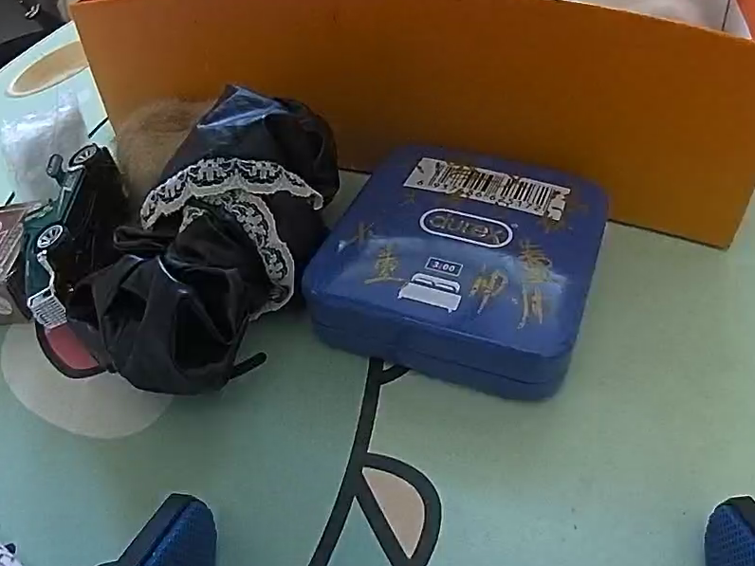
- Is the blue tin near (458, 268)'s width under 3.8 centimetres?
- No
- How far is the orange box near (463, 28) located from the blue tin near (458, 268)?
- 5.9 centimetres
